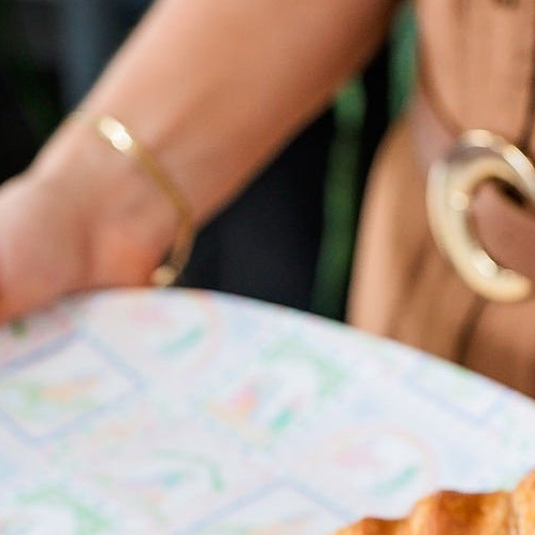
1. In this picture, how far from the camera is the gold belt buckle? (Unit: centimeters)
70.1 centimeters.
